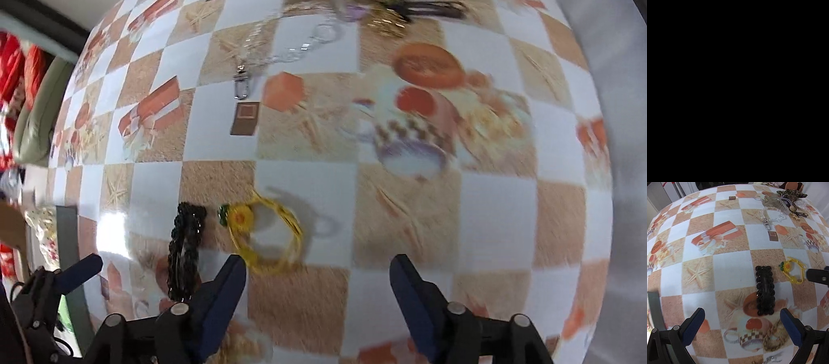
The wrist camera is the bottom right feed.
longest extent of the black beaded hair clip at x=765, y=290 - 78 mm.
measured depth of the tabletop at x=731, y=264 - 149 mm.
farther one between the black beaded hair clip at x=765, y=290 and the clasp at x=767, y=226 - The clasp.
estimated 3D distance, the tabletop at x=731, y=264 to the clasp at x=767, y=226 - 117 mm.
